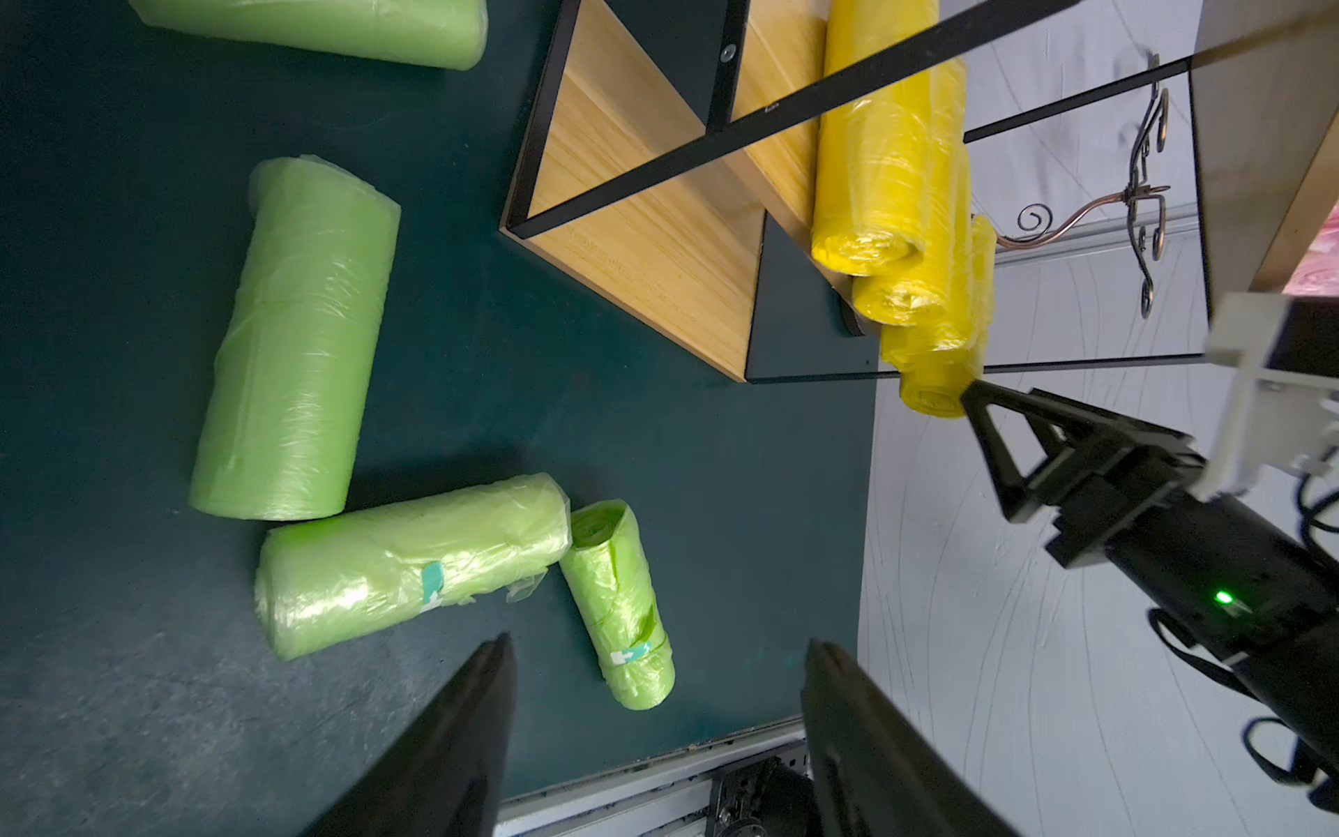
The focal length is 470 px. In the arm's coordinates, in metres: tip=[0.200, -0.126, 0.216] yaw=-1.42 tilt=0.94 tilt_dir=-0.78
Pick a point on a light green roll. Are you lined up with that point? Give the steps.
Light green roll: at (351, 573)
Where the gripper would land if lowered vertically: (381, 536)
Error right in the image: about -0.012 m
Error up in the image: about -0.011 m
Image right, in the arm's axes = (cos(yaw), sin(yaw)) = (cos(-1.42), sin(-1.42)) = (0.150, -0.989)
Image up, in the arm's axes = (-sin(yaw), cos(yaw)) = (0.989, 0.150)
Move = error right * image right + error up * image up = -0.012 * (0.150, -0.989) + (-0.011) * (0.989, 0.150) = (-0.013, 0.010) m
New position = tip + move = (0.200, -0.126) + (-0.013, 0.010) = (0.187, -0.116) m
Length of the move = sqrt((-0.013)^2 + 0.010^2) = 0.016 m
Lined up (within 0.02 m)? 0.016 < 0.02, so yes
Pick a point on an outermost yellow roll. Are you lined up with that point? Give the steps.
Outermost yellow roll: at (867, 231)
Where the gripper would land if lowered vertically: (381, 536)
Error right in the image: about 0.137 m
Error up in the image: about 0.125 m
Image right, in the arm's axes = (cos(yaw), sin(yaw)) = (cos(-1.42), sin(-1.42)) = (0.150, -0.989)
Image up, in the arm's axes = (-sin(yaw), cos(yaw)) = (0.989, 0.150)
Move = error right * image right + error up * image up = 0.137 * (0.150, -0.989) + 0.125 * (0.989, 0.150) = (0.144, -0.117) m
New position = tip + move = (0.200, -0.126) + (0.144, -0.117) = (0.344, -0.243) m
Length of the move = sqrt(0.144^2 + (-0.117)^2) = 0.186 m
Lined up (within 0.02 m)? 0.186 >= 0.02, so no
